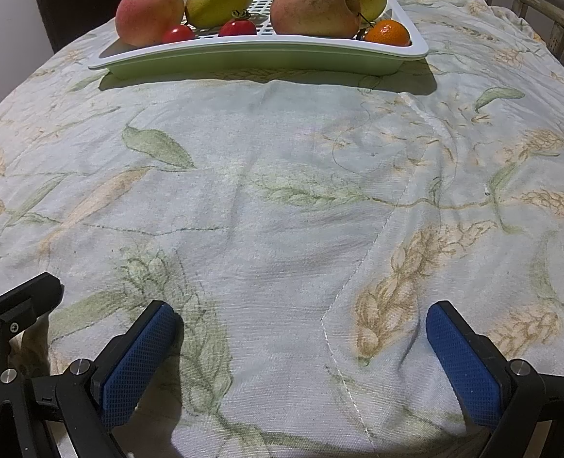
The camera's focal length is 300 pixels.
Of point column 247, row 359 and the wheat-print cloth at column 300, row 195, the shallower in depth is point column 247, row 359.
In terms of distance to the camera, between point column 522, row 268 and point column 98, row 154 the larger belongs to point column 98, row 154.
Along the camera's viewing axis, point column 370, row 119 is 0.175 metres out.
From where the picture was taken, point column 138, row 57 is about 0.199 metres away.
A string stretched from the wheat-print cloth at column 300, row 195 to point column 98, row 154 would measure 0.141 metres.
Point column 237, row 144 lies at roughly 0.164 metres from the camera.
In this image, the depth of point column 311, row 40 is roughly 0.179 metres.
